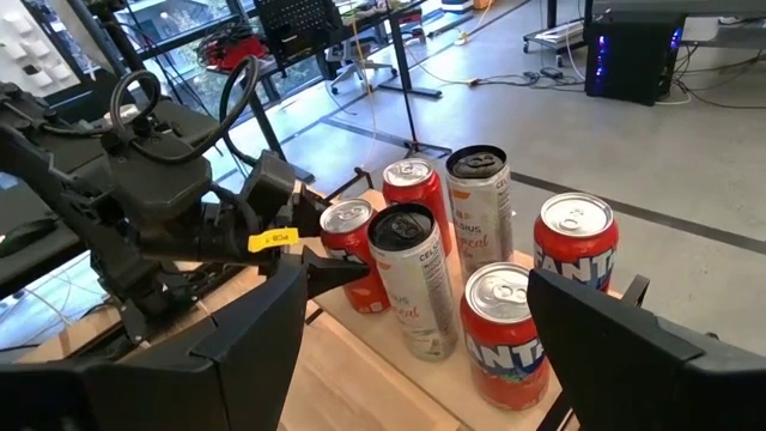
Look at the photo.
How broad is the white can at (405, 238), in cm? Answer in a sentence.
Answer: The width of the white can at (405, 238) is 5.2 centimeters.
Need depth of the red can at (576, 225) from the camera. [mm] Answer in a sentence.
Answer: From the lens, the red can at (576, 225) is about 306 millimeters away.
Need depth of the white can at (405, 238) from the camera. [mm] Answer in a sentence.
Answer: The distance from the camera to the white can at (405, 238) is 292 millimeters.
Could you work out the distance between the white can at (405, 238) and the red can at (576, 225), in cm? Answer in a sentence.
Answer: The white can at (405, 238) and the red can at (576, 225) are 13.7 centimeters apart.
